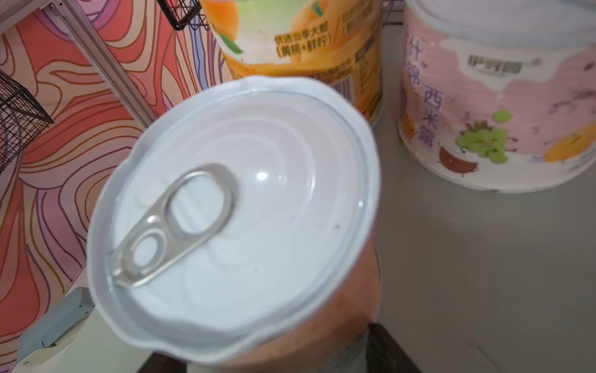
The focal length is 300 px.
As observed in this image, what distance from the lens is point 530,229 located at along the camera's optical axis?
11.5 centimetres

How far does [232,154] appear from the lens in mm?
84

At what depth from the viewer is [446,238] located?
0.393 feet

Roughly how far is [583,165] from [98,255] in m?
0.16

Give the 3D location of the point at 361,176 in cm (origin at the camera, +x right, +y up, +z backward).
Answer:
(1.4, 0.2, -6.8)

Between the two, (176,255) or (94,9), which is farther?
(94,9)

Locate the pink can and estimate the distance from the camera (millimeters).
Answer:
[531,89], 89 millimeters

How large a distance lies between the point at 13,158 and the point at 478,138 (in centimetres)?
67.9

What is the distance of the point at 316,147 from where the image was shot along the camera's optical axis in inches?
3.01

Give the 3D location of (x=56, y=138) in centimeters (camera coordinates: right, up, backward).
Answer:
(-47.9, 9.0, -54.4)

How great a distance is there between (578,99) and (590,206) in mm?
47

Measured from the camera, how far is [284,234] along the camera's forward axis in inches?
2.61

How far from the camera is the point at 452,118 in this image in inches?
4.35

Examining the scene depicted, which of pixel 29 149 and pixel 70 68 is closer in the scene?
pixel 29 149

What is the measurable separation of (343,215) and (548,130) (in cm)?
7.8

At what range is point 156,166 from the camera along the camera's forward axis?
3.53 inches

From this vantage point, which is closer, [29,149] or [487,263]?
[487,263]

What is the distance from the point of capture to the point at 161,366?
0.07m
